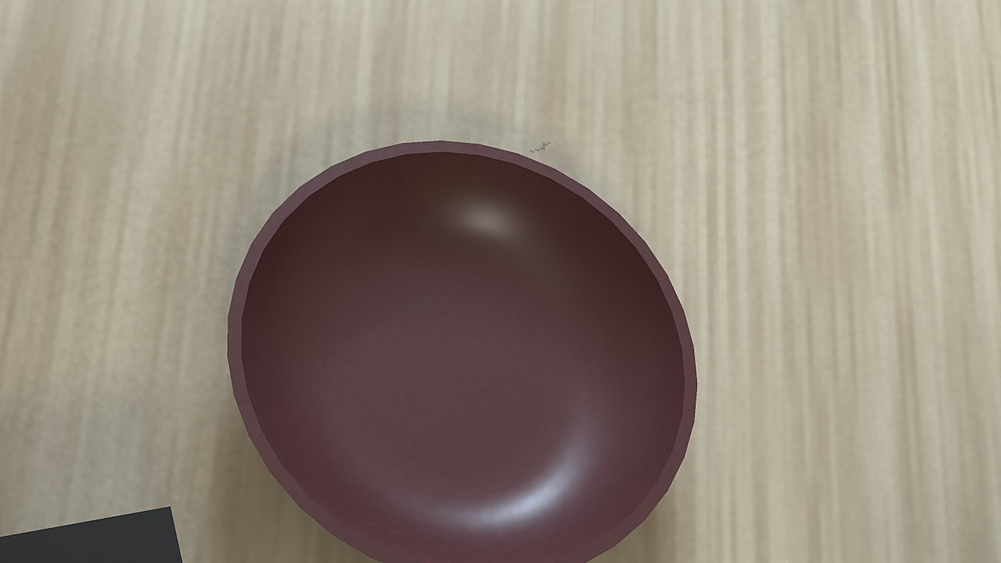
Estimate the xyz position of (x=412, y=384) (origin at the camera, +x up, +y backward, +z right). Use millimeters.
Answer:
(-24, -429, -20)

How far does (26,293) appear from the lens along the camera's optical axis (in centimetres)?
42.0

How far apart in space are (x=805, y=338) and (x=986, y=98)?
0.10m

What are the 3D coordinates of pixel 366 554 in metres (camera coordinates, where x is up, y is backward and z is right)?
(-0.057, -0.390, -0.028)

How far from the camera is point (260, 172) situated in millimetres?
448

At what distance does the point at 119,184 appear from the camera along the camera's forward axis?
0.44m

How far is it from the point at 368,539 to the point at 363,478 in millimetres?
24

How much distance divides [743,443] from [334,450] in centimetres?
10.0

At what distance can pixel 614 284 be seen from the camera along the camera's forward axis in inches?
17.44

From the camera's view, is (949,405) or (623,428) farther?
(949,405)

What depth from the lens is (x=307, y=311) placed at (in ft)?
1.40

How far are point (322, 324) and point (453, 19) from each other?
9.7cm

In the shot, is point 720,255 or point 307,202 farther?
point 720,255

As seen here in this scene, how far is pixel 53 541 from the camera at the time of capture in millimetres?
352

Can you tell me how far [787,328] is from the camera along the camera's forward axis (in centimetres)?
46.7

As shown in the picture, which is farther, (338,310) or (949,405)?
(949,405)

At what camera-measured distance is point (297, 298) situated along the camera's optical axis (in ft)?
1.40
